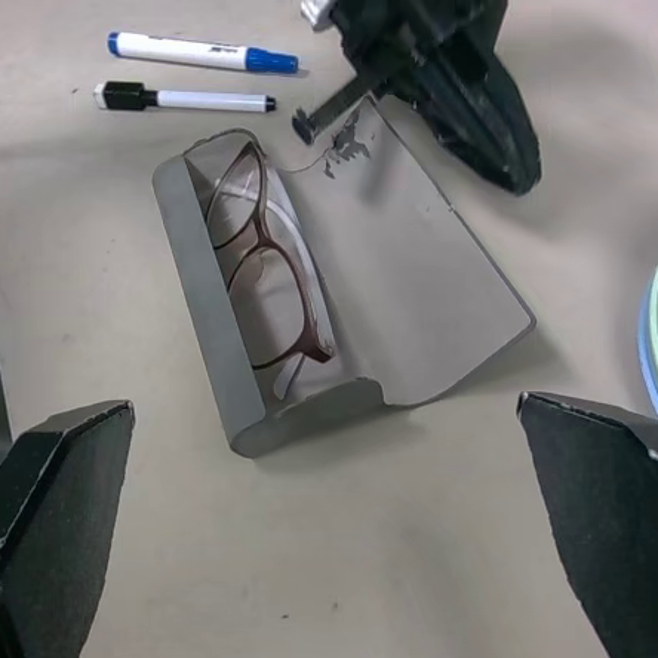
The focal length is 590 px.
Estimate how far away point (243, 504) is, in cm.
21.7
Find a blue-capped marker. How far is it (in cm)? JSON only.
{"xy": [129, 45], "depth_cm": 37.1}
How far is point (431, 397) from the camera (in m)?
0.23
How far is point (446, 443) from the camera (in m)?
0.22
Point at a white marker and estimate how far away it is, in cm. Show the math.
Position in the image: (113, 95)
Edges: (94, 95), (273, 98)
Size in the image = √((273 - 94)² + (98 - 95)²) = 179 px
True size ≈ 10.9 cm
Depth = focal length · true size / size in the image = 590 · 10.9 / 179 = 35.9 cm
